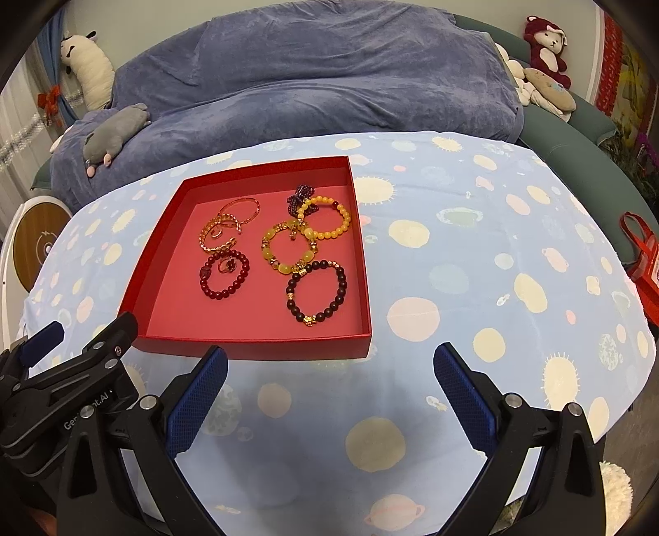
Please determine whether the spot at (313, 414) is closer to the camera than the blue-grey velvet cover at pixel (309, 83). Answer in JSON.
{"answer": true}
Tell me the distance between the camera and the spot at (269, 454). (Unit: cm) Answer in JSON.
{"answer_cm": 16.4}
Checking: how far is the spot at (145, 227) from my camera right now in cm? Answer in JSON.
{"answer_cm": 33.9}
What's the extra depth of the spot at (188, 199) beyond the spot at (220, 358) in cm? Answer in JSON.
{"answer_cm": 22.9}
